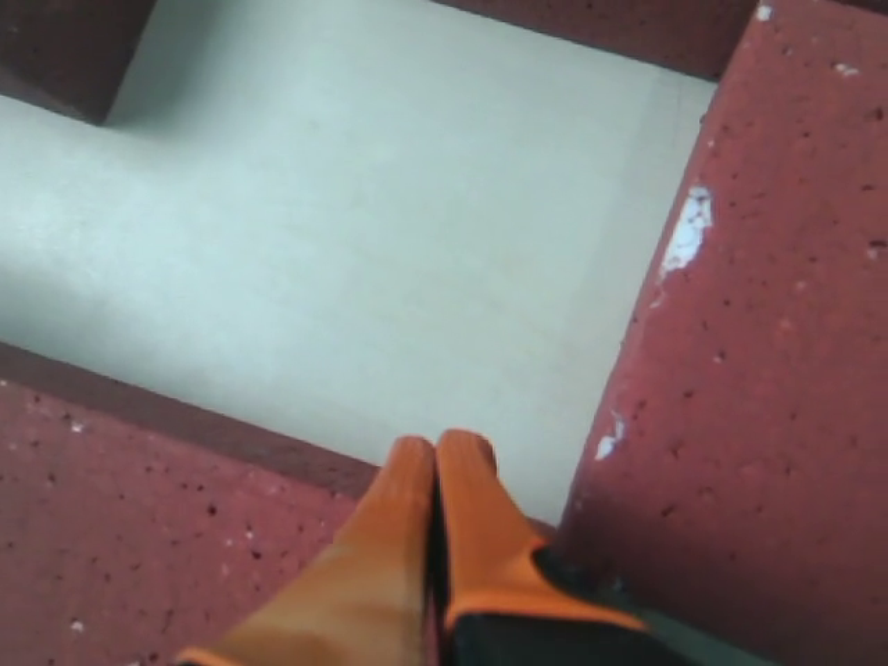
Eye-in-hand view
the dark-red speckled rectangular brick at x=729, y=493 offset from gripper (L/R):
right: 5.0 centimetres
the dark-red speckled rectangular brick at x=729, y=493 z distance from camera:
12.0 centimetres
